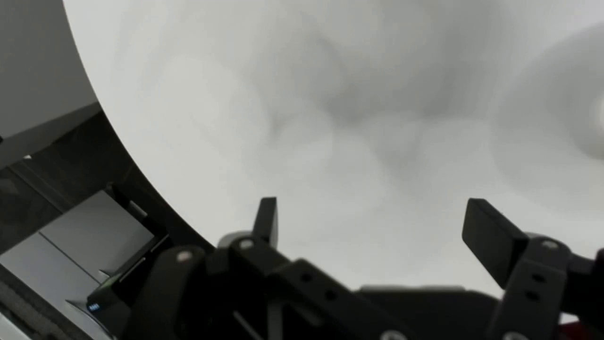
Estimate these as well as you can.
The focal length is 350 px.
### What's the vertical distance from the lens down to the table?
approx. 268 mm

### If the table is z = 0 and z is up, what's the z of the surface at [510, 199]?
approx. 0 mm

